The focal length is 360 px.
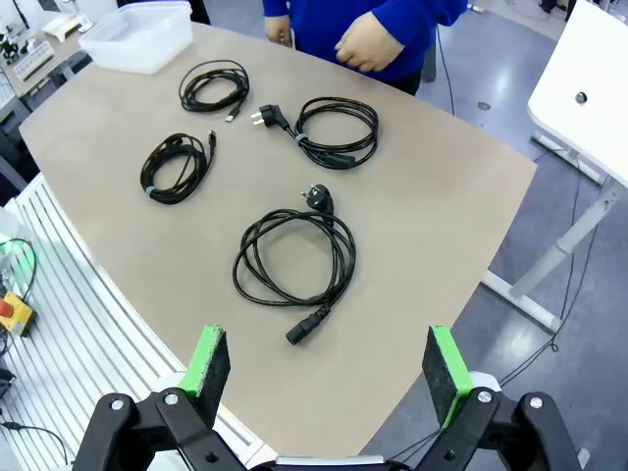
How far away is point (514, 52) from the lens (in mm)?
2112

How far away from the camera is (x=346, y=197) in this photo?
20.53 inches

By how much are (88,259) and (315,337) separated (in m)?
0.579

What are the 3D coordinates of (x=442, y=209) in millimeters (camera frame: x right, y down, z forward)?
(186, -52, 499)

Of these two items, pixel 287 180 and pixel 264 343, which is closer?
pixel 264 343

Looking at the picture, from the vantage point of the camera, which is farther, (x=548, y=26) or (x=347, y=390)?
(x=548, y=26)

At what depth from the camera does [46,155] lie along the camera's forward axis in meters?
0.669

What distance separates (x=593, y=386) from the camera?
1.049 meters

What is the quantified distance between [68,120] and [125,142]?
283 millimetres

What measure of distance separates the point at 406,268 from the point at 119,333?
0.540 meters

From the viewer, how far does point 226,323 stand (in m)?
0.447

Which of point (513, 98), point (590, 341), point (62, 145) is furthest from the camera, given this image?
point (513, 98)

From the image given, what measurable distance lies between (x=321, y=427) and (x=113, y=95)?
857 mm

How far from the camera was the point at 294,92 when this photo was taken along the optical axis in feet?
2.129

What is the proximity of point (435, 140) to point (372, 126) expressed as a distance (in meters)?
0.110

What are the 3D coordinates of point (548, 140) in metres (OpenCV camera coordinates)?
(1.295, -0.578, 1.621)

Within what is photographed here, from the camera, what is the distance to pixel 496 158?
21.10 inches

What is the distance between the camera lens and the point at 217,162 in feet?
1.899

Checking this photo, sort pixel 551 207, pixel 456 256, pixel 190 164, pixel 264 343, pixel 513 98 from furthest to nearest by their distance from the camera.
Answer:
pixel 513 98
pixel 551 207
pixel 190 164
pixel 456 256
pixel 264 343

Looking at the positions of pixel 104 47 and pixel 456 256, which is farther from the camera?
pixel 104 47

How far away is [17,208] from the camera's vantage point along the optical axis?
2.593 ft

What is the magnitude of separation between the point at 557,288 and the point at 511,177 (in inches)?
42.38

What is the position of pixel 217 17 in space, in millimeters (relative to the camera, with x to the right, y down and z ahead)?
(-901, -2090, 2710)
